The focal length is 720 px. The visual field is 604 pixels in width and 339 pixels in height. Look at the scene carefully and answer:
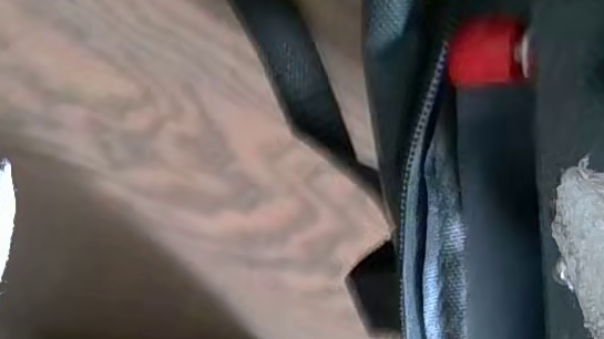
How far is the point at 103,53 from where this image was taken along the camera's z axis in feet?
1.32

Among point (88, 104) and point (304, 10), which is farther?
point (88, 104)

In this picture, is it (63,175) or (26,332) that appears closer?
(63,175)

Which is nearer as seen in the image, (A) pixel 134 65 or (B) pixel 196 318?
(A) pixel 134 65

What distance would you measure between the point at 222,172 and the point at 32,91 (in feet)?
0.46

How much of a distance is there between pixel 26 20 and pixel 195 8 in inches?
4.83

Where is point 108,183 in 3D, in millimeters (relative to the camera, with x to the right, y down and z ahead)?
(-131, 9, 473)

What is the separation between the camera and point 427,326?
0.604 feet

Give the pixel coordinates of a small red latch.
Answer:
(482, 52)

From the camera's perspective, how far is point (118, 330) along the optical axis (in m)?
0.59

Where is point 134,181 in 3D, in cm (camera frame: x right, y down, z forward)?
(-11.0, 0.8, 46.0)

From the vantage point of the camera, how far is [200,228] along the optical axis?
0.46 m

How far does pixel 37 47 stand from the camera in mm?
424

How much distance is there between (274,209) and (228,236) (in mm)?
48

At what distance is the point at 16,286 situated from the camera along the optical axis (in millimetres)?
624

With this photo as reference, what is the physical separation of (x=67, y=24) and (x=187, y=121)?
0.09 m

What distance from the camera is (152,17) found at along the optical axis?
373 millimetres

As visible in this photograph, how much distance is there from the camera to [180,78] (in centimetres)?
38.9
